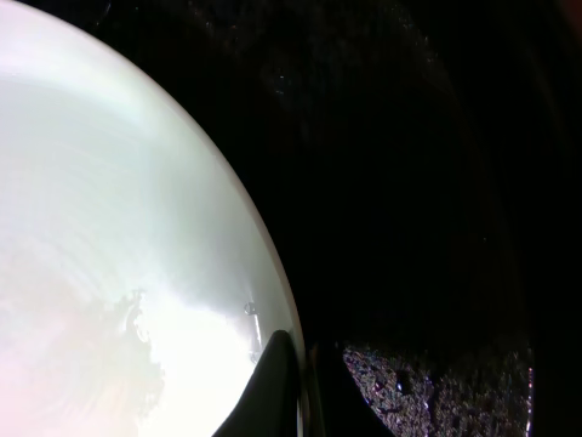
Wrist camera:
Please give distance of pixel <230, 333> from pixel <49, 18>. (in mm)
92
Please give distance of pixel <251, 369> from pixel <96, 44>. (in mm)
93
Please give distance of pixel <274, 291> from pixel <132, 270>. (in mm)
39
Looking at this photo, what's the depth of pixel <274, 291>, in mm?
99
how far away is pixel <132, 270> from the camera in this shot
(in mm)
105
